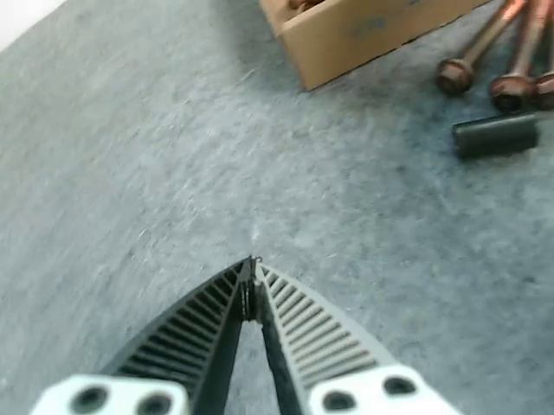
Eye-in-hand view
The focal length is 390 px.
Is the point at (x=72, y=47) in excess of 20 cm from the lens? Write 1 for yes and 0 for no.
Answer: 1
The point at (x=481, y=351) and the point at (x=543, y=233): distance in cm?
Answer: 5.9 cm
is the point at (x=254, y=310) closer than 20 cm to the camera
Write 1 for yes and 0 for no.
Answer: 1
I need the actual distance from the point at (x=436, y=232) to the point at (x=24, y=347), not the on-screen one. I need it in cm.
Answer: 25.3 cm
